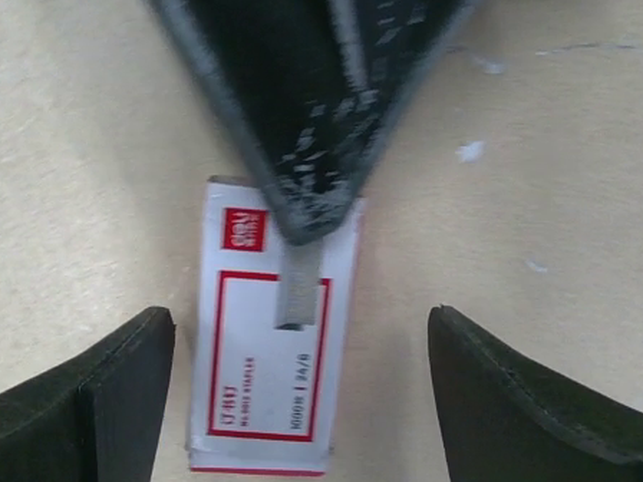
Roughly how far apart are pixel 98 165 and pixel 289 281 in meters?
0.056

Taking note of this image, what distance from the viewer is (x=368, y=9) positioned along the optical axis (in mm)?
99

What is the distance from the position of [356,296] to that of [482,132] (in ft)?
0.176

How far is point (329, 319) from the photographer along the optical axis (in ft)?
0.517

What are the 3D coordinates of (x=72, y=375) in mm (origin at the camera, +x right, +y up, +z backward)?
(-39, -21, -97)

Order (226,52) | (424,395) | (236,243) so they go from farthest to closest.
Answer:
(424,395) → (236,243) → (226,52)

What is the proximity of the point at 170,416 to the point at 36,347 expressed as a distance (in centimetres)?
4.0

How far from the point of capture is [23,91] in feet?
0.487

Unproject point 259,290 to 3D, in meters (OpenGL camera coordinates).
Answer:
(-0.016, -0.012, -0.154)

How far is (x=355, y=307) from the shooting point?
0.551ft

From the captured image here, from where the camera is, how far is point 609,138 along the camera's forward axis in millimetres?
165

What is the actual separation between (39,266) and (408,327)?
0.098m

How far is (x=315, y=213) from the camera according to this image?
0.125m

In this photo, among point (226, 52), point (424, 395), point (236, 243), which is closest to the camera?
point (226, 52)

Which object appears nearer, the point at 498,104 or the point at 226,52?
the point at 226,52

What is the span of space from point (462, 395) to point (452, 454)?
1.7 cm

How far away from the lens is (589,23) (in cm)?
15.8

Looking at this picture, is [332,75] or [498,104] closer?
[332,75]

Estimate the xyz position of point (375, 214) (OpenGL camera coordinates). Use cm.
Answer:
(1.4, 0.7, -16.3)

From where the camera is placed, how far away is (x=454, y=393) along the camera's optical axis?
122mm

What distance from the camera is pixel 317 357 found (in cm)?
16.0

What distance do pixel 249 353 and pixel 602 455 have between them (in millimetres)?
106

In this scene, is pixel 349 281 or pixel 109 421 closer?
pixel 109 421
